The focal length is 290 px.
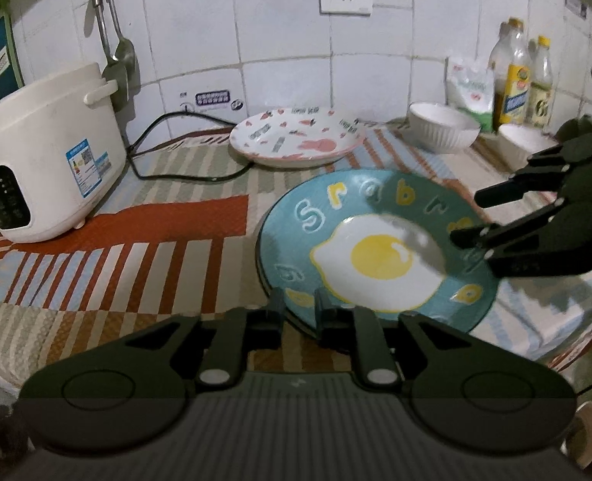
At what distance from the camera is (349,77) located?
0.435 metres

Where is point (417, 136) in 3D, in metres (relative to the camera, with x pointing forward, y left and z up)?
(0.388, -0.186, 0.158)

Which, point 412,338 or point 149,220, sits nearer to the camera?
point 412,338

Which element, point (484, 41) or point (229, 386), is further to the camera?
point (484, 41)

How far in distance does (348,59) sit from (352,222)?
0.328 m

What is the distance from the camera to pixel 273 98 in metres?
0.455

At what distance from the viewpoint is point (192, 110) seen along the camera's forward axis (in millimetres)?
453

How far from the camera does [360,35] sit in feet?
1.247

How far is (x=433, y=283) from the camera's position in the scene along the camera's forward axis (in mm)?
207

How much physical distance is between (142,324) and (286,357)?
0.127 meters

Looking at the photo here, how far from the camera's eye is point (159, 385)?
2.13 inches

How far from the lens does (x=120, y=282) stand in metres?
0.246

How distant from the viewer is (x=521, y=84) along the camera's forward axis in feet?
1.192

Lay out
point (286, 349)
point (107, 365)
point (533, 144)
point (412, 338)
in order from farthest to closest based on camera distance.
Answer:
point (533, 144) > point (286, 349) > point (412, 338) > point (107, 365)

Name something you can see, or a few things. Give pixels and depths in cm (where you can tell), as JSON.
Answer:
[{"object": "blue egg plate", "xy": [374, 250], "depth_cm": 23.9}, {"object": "plastic bag", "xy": [470, 90], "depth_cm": 41.8}, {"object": "black cord", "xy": [190, 178]}, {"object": "pink-patterned rabbit plate", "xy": [293, 140], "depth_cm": 42.6}, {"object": "white rice cooker", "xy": [44, 151]}, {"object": "white ribbed bowl", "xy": [442, 130], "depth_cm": 33.7}]

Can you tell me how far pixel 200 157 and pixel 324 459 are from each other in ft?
1.443

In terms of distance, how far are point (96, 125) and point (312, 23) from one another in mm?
368

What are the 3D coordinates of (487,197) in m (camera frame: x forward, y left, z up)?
(0.211, -0.171, 0.036)
